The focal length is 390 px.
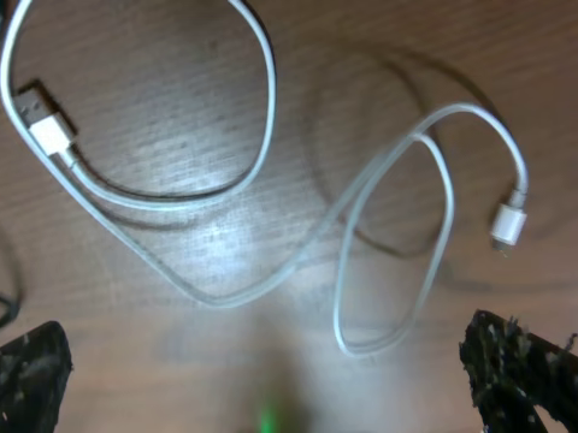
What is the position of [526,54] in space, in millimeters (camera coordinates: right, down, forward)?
(94, -64, 162)

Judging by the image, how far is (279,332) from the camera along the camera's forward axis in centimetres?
23.9

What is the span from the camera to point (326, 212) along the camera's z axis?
7.68 inches

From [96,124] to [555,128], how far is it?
0.20 metres

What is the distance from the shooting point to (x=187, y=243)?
198 millimetres

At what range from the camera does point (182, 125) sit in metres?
0.17

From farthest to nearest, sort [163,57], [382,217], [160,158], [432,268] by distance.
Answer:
[432,268] > [382,217] > [160,158] > [163,57]

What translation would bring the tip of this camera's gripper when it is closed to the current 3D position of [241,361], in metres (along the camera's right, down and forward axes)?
(-0.023, 0.060, 0.157)

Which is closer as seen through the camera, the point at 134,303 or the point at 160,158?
the point at 160,158

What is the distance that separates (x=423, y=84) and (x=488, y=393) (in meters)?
0.12

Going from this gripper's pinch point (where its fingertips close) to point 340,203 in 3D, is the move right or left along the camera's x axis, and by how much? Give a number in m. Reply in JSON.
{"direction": "right", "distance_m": 0.032}

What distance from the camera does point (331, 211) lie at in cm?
19.5

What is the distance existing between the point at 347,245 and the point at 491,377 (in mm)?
121

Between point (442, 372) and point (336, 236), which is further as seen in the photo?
point (442, 372)

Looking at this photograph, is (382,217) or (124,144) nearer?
(124,144)

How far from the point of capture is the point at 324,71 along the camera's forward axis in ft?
0.52

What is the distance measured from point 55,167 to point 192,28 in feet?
0.29

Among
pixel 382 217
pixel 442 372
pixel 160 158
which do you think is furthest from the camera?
pixel 442 372

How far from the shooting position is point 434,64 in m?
0.16

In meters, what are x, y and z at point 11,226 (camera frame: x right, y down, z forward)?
(-0.140, 0.005, 0.185)

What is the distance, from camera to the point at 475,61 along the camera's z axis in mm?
162

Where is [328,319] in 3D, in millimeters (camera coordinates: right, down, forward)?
(23, 61, 235)

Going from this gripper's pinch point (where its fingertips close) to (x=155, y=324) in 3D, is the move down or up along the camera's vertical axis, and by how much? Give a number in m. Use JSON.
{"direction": "down", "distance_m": 0.030}

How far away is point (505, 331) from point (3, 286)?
23.9 cm

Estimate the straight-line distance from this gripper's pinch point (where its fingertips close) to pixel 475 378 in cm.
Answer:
5.2

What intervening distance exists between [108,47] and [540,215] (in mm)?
215

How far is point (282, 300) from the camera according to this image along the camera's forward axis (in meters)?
0.23
